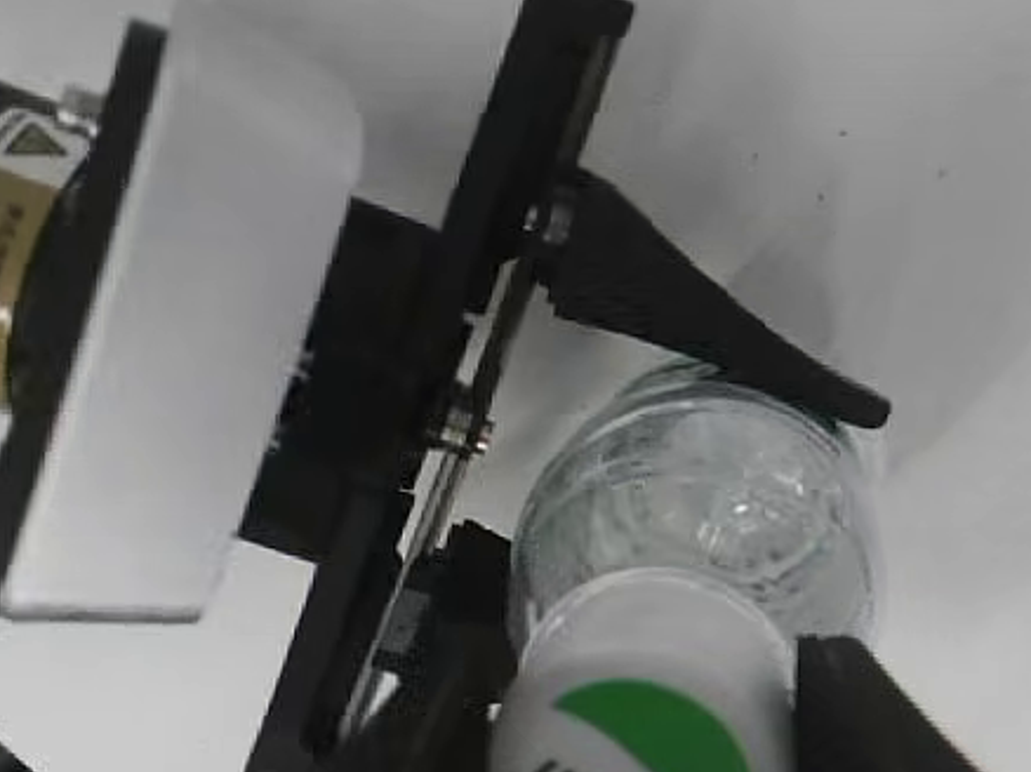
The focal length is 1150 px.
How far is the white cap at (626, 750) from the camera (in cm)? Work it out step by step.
Actual size ≈ 2.9 cm
Edge pixels: (493, 750), (792, 750)
Apparent size = 792 - 493 = 299 px
Depth = focal length · actual size / apparent size = 1150 · 2.9 / 299 = 11.2 cm
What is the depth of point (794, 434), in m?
0.191
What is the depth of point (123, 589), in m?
0.137
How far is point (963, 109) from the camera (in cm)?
26.6
